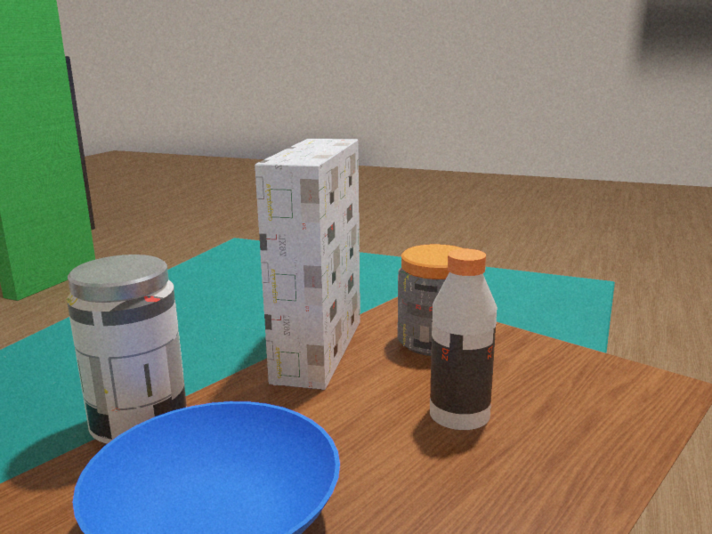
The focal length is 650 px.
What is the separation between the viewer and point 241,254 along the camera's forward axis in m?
1.00

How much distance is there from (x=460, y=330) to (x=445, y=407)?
7.2 centimetres

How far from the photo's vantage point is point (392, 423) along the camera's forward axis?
1.799ft

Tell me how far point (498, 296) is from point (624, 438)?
0.32m

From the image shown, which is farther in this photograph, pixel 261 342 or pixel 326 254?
pixel 261 342

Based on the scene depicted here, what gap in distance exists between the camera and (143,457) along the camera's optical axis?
0.47 metres

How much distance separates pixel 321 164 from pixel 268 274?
0.362 feet

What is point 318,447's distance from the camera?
0.46 m

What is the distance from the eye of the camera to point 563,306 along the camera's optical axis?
0.79m

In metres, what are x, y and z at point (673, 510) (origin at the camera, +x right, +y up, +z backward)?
(0.673, -0.516, -1.369)

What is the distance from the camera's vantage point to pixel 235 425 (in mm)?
497

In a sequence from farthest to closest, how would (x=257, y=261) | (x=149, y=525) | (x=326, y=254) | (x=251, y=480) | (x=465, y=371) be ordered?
(x=257, y=261), (x=326, y=254), (x=465, y=371), (x=251, y=480), (x=149, y=525)

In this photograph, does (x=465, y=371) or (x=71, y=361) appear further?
(x=71, y=361)

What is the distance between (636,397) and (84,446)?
0.48 metres

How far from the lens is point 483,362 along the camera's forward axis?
1.710 ft

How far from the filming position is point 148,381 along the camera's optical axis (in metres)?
0.50

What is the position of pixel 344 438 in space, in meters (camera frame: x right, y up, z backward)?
(-0.009, -0.140, -0.528)
